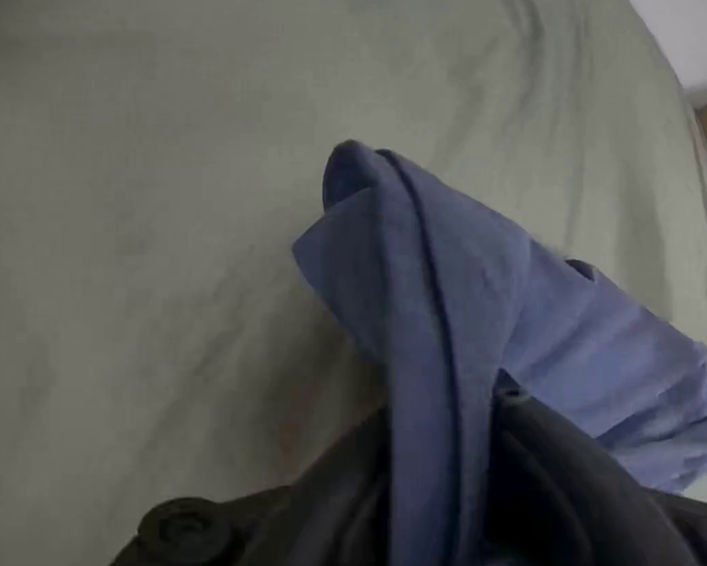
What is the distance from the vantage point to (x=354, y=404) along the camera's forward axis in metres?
0.13

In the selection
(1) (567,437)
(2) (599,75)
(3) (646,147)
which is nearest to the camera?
(1) (567,437)

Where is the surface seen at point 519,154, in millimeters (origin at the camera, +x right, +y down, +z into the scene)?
(91, -71, 193)

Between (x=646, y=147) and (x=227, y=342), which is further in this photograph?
(x=646, y=147)

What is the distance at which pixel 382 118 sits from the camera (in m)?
0.15

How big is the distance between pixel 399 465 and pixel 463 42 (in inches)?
8.32

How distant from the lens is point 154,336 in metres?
0.10

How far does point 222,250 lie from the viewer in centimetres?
11.3

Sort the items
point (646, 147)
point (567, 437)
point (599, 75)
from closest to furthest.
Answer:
point (567, 437) → point (599, 75) → point (646, 147)

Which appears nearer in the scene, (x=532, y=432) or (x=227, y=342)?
(x=532, y=432)

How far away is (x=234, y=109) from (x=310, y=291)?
0.06 metres

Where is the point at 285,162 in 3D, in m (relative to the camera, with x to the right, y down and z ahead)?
(-0.024, -0.039, 0.126)

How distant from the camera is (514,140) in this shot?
7.59 inches

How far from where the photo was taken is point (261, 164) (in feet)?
0.40

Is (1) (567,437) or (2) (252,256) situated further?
(2) (252,256)

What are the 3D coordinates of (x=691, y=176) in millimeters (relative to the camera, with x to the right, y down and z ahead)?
(596, -174, 489)

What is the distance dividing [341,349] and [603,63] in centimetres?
42.7

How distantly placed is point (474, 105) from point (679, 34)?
1.12m

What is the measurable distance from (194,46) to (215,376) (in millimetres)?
104

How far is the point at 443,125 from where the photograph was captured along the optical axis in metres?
0.17

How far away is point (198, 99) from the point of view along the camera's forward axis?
11.3 cm

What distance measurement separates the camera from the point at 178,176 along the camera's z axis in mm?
109

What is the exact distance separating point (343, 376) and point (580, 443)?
7.6 cm
